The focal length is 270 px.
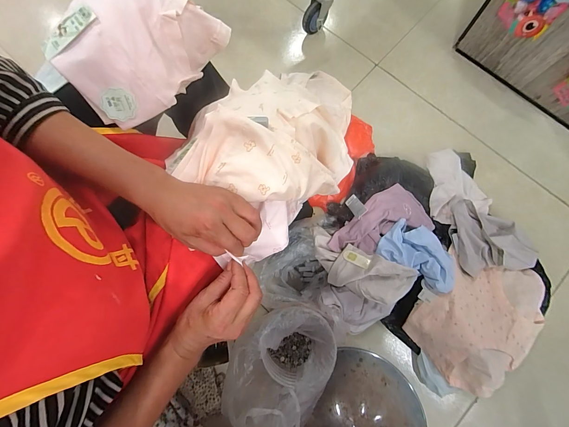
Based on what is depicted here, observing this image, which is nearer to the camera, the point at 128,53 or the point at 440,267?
the point at 128,53

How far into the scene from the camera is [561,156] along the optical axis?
82.5 cm

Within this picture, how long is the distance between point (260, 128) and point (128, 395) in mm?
343

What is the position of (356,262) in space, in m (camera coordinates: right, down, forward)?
(0.171, 0.118, 0.653)

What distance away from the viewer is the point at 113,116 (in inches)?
16.58

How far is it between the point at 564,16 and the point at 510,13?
0.115m

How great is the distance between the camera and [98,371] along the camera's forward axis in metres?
0.217

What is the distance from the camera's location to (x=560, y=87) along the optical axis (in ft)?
2.499

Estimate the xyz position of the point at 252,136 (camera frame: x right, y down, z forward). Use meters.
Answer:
(-0.038, -0.091, 0.324)

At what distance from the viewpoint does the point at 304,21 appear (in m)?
0.895

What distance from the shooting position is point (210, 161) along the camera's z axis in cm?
33.5

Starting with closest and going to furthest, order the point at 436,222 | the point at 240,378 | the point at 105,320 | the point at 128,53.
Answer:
the point at 105,320 < the point at 128,53 < the point at 240,378 < the point at 436,222

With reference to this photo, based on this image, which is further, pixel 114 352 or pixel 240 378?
pixel 240 378

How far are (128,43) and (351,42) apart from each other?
0.811m

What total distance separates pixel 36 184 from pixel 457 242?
819mm

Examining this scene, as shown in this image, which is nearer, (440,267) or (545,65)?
(440,267)

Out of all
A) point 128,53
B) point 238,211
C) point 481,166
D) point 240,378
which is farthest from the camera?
point 481,166

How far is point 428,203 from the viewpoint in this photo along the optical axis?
76.5 centimetres

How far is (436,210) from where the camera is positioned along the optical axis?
732 millimetres

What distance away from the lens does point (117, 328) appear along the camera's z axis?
0.246 m

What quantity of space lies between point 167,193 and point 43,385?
7.28 inches

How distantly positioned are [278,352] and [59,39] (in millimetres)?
724

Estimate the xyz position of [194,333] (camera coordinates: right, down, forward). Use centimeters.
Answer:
(-10.2, 13.6, 30.9)
